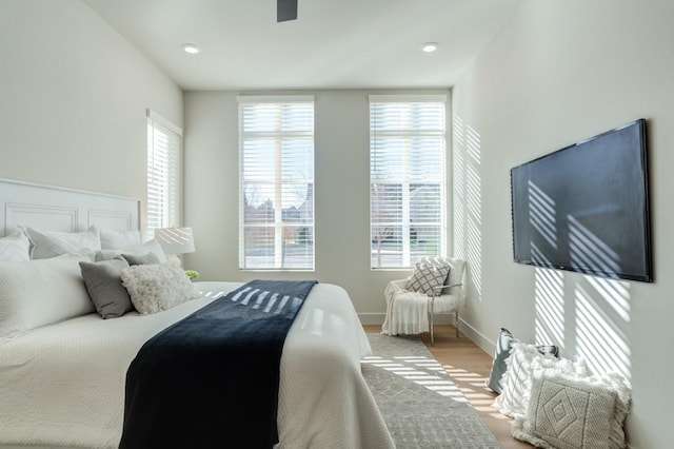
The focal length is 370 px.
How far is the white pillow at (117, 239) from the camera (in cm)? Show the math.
Opposite edges: (100, 239), (141, 240)
True span ≈ 32.7 cm
Apparent span = √((141 - 100)² + (240 - 239)²) = 41 px
Distance from the camera = focal length · true span / apparent span = 370 · 32.7 / 41 = 295.1 cm
